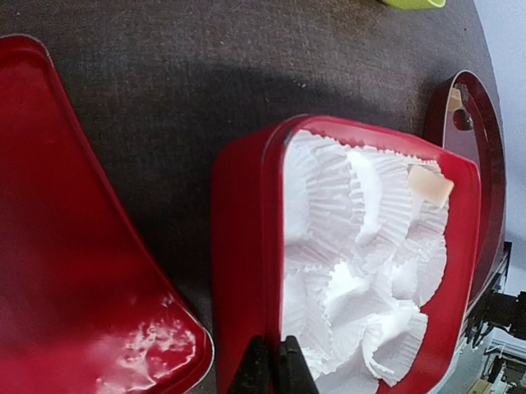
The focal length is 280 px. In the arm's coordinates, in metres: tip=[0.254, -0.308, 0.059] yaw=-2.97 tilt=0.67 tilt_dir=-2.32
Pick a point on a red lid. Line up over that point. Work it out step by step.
Red lid: pixel (94, 322)
Where the gripper would land: (221, 304)
Offset right in the picture ≈ -0.065 m
Offset up in the picture ≈ -0.001 m
Picture right, in the arm's axes = (cos(yaw), sin(yaw)) = (cos(-2.97), sin(-2.97)) = (-0.985, -0.171)
Picture up, in the arm's axes = (-sin(yaw), cos(yaw)) = (0.171, -0.985)
Move = offset right × picture right + offset up × picture up = -0.065 × (-0.985, -0.171) + (-0.001) × (0.171, -0.985) = (0.064, 0.012) m
Target = tip + move = (0.254, -0.308) + (0.064, 0.012) = (0.318, -0.296) m
Distance to move = √(0.064² + 0.012²) = 0.065 m
Lined up before moving (within 0.02 m)? 0.065 ≥ 0.02, so no
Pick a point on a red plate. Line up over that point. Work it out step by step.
Red plate: pixel (479, 144)
Where the gripper would land: (221, 304)
Offset right in the picture ≈ 0.394 m
Offset up in the picture ≈ 0.137 m
Picture right, in the arm's axes = (cos(yaw), sin(yaw)) = (cos(-2.97), sin(-2.97)) = (-0.985, -0.171)
Picture up, in the arm's axes = (-sin(yaw), cos(yaw)) = (0.171, -0.985)
Move = offset right × picture right + offset up × picture up = 0.394 × (-0.985, -0.171) + 0.137 × (0.171, -0.985) = (-0.365, -0.202) m
Target = tip + move = (0.254, -0.308) + (-0.365, -0.202) = (-0.111, -0.510) m
Distance to move = √((-0.365)² + (-0.202)²) = 0.417 m
Lined up before moving (within 0.02 m)? 0.417 ≥ 0.02, so no
